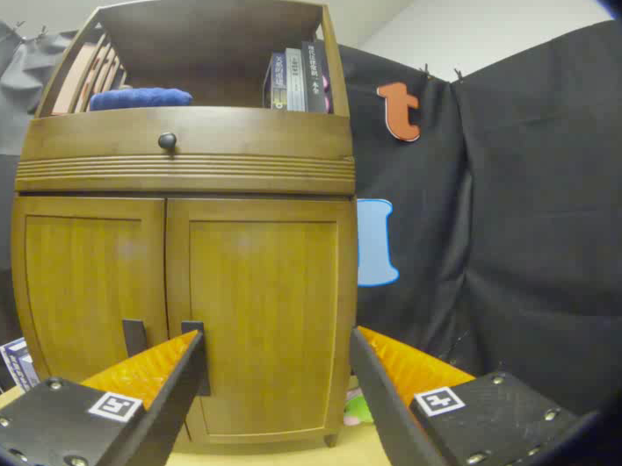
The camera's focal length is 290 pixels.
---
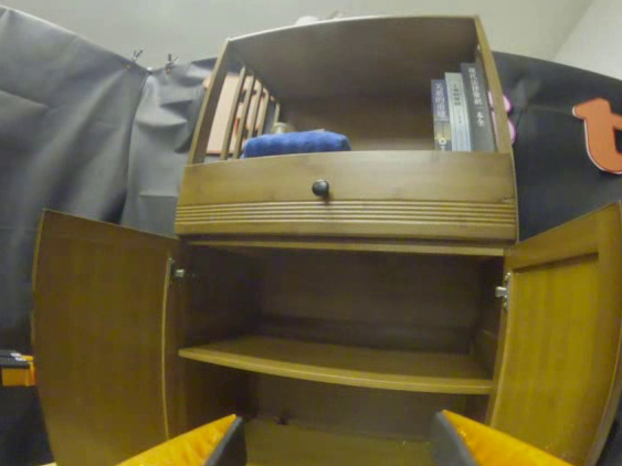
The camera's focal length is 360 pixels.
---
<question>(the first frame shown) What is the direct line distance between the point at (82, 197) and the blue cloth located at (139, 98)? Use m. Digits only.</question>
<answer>0.202</answer>
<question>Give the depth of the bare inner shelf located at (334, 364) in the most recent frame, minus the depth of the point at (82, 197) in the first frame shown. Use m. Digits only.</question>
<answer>0.263</answer>
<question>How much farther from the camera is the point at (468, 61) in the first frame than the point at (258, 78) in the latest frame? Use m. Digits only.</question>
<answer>0.135</answer>
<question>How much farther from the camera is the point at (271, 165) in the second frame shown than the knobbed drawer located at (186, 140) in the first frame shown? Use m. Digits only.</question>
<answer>0.216</answer>
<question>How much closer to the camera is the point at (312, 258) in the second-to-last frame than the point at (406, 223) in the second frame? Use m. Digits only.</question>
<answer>0.074</answer>
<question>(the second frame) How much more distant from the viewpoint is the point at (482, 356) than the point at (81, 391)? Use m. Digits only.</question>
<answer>0.201</answer>
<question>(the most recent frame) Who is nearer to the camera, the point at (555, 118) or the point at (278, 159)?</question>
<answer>point at (278, 159)</answer>
